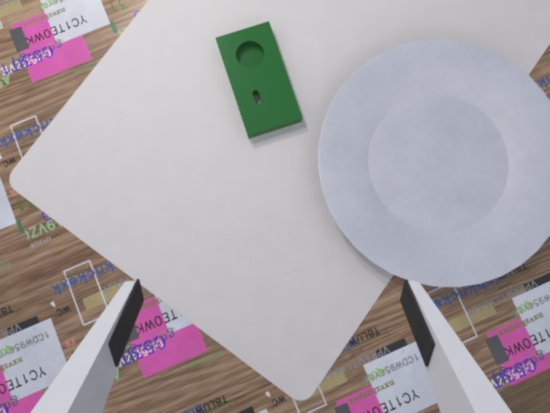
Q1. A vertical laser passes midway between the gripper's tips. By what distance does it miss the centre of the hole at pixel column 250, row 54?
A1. 8.4 inches

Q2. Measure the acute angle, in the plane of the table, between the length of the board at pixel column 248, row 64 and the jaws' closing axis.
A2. 72°

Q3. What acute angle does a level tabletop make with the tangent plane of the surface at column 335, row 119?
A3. 13°

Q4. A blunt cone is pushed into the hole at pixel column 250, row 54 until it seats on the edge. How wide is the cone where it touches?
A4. 1.2 inches

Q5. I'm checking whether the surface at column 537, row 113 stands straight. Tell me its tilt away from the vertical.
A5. 77°

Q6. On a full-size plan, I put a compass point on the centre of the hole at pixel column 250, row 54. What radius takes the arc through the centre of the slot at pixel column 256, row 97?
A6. 1.8 inches

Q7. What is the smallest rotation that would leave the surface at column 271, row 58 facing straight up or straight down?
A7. 0°

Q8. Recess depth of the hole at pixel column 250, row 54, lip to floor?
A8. 0.3 inches

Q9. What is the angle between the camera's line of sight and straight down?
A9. 6°

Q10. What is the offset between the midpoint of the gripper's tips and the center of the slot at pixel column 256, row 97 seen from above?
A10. 6.6 inches

